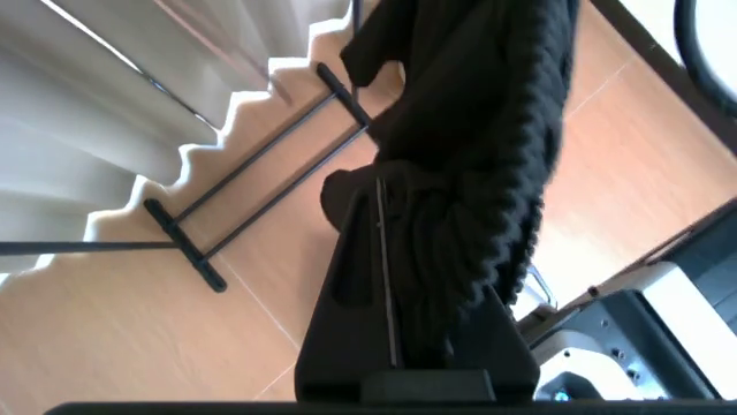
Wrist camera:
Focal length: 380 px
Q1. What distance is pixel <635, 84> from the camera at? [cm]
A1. 143.3

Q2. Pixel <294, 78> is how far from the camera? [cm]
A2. 138.0

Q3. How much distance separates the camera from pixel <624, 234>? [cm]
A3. 134.2

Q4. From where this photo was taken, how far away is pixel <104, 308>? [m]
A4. 1.272

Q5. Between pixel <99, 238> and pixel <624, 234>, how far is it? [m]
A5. 1.840

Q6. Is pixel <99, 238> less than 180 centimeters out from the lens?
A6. Yep

